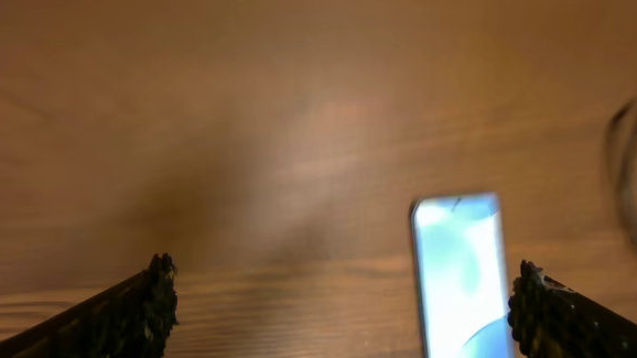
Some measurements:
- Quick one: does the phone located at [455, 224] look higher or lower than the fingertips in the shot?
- higher
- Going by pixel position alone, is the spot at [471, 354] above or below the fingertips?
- below
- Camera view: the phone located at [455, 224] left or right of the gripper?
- right
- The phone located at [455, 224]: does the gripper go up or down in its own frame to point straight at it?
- down
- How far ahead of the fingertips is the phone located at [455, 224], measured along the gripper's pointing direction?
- 169 mm
